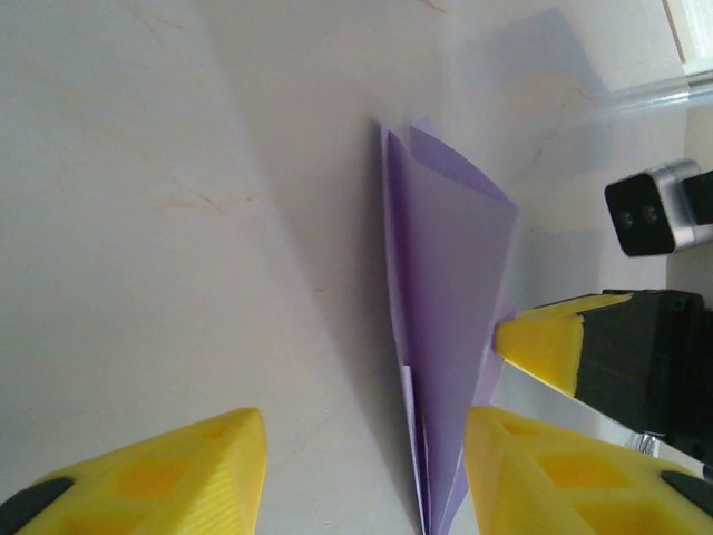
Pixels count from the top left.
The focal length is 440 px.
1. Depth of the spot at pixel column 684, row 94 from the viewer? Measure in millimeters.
673 millimeters.
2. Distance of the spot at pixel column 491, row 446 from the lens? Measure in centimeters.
7.5 centimeters.
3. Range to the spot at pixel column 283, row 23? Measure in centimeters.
14.3 centimeters.
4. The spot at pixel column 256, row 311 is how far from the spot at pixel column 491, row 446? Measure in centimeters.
8.7 centimeters.
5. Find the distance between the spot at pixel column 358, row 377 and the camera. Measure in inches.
6.9 inches.
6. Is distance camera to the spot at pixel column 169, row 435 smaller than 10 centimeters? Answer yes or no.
Yes.
